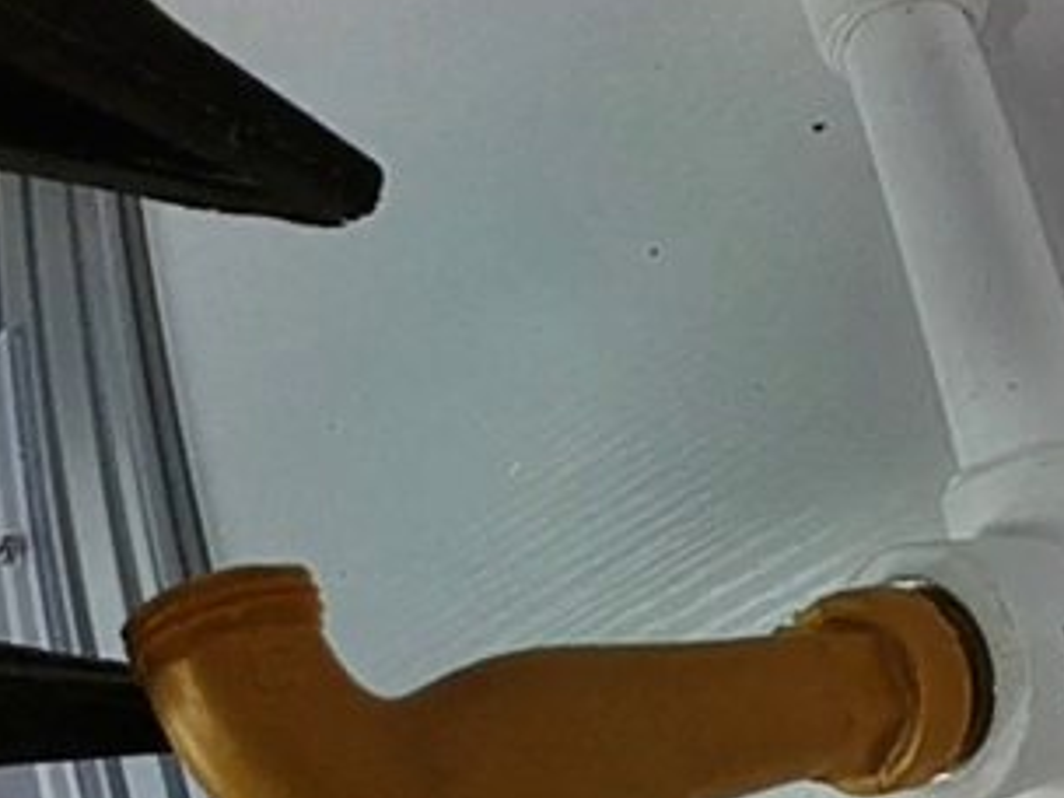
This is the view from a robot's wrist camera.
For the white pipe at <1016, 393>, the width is 0.024 m.
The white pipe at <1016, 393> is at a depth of 0.186 m.
